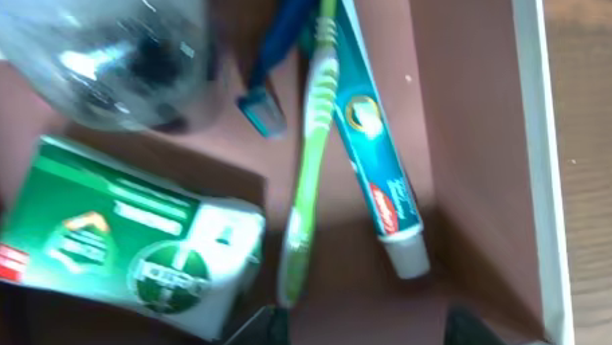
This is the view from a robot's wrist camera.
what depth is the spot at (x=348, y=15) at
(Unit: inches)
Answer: Approximately 7.1 in.
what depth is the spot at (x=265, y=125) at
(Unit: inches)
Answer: Approximately 7.6 in.
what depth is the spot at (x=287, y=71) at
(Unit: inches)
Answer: Approximately 7.9 in.
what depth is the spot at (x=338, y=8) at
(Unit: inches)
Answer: Approximately 7.1 in.
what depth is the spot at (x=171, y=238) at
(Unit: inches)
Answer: Approximately 6.6 in.
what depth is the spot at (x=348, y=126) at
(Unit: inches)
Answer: Approximately 7.4 in.
